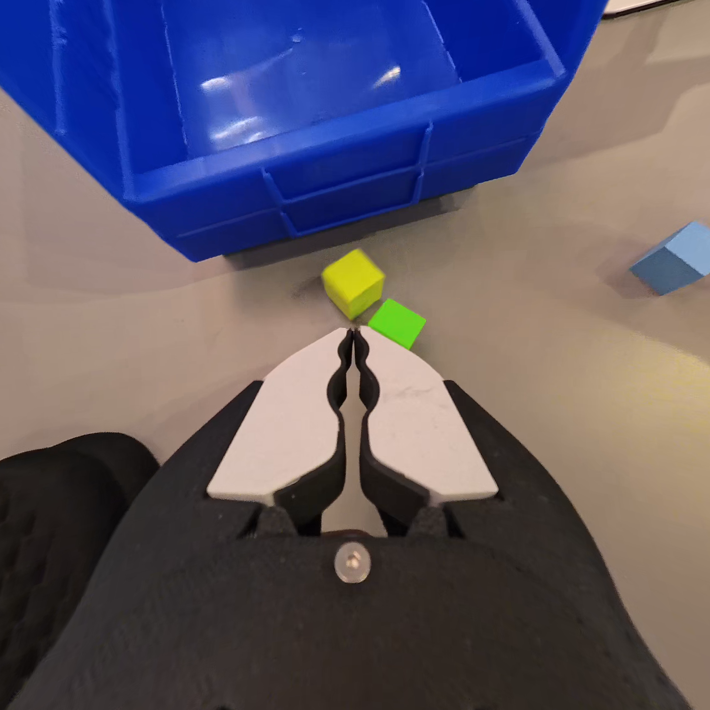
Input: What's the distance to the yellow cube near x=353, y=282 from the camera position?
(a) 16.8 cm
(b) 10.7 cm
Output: (a) 16.8 cm
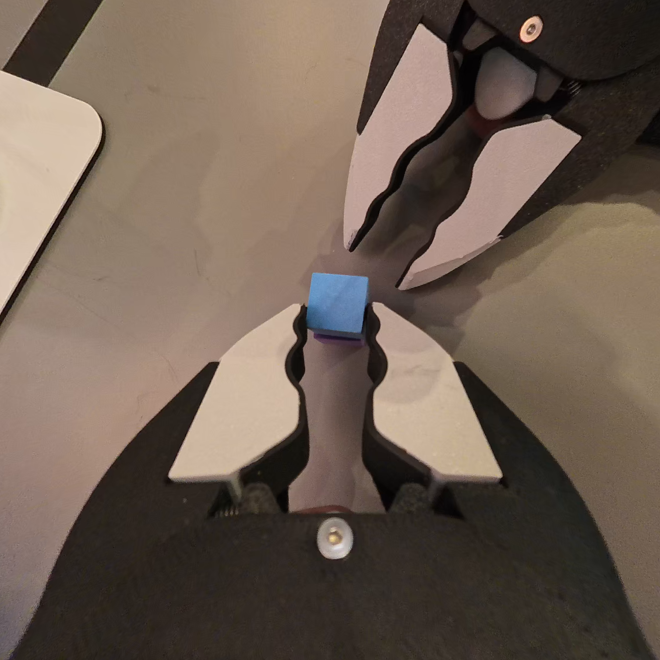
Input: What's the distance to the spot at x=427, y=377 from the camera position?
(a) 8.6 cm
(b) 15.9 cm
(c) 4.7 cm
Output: (a) 8.6 cm
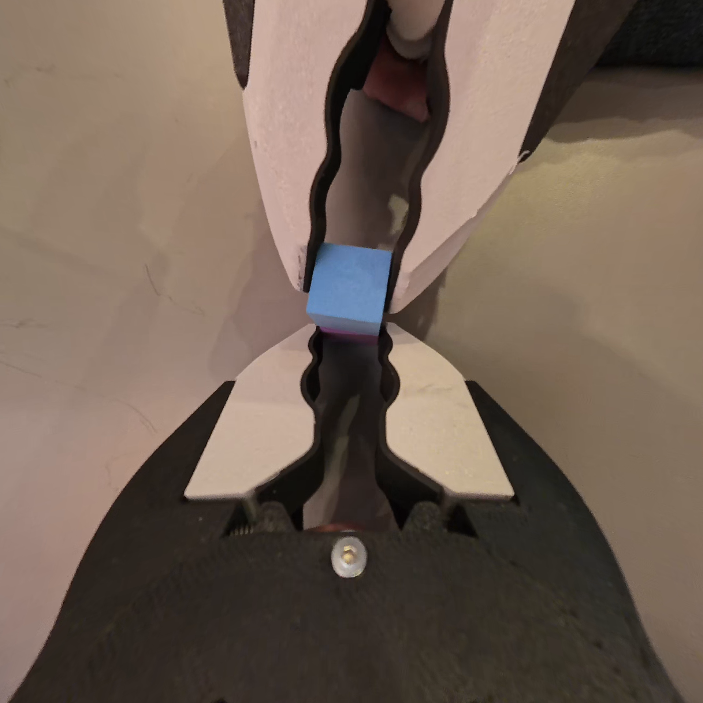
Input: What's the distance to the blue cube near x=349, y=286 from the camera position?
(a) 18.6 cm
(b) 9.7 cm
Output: (b) 9.7 cm
